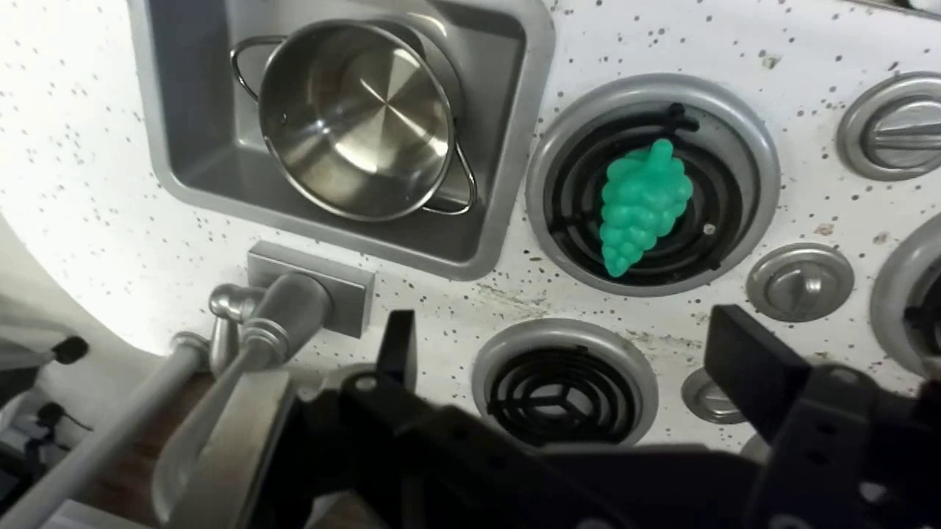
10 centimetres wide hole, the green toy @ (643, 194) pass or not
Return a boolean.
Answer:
True
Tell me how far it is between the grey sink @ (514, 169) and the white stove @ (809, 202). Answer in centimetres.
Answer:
Just about 16.2 centimetres.
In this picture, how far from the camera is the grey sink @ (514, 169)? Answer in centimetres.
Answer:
It's roughly 32.4 centimetres from the lens.
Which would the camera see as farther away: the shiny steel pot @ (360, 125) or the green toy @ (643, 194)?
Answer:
It's the shiny steel pot.
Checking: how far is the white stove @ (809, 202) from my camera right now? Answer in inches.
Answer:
It's about 11.5 inches away.
